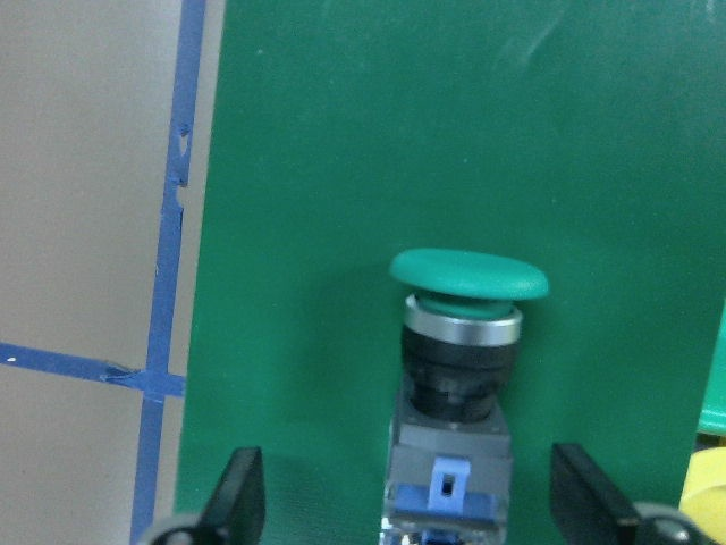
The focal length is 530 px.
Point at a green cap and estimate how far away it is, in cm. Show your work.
Position in the image: (457, 283)
Edges: (390, 273), (543, 295)
Size in the image = √((543 - 390)² + (295 - 273)²) = 155 px
Real size ≈ 4.2 cm
Distance from the camera = focal length × real size / size in the image = 530 × 4.2 / 155 = 14.4 cm
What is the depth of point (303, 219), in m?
0.15
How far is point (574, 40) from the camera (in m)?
0.14
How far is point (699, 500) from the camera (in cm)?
22.0
